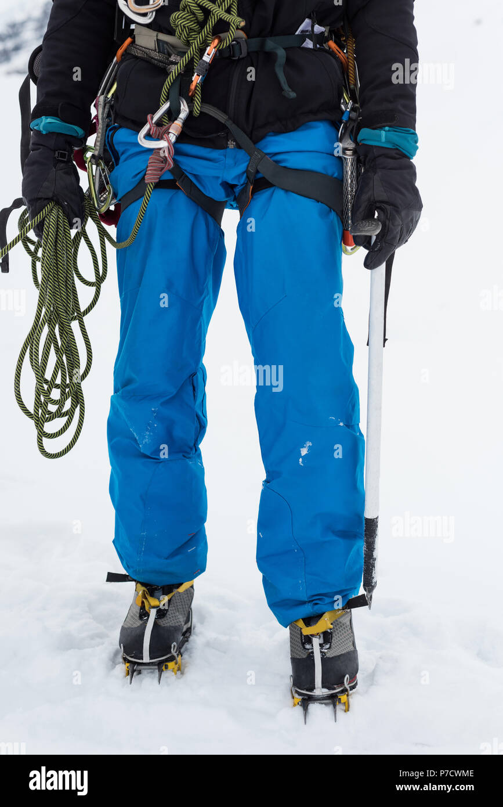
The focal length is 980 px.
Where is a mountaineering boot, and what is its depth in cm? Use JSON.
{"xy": [323, 660], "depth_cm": 155.4}
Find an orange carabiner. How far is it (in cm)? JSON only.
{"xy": [205, 64], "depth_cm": 148.8}
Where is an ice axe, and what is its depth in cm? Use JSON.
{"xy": [373, 406], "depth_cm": 157.5}
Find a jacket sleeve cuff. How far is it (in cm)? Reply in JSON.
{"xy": [391, 139], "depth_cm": 148.5}
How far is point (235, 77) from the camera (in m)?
1.516
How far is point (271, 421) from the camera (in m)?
1.551
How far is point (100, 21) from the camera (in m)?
1.629
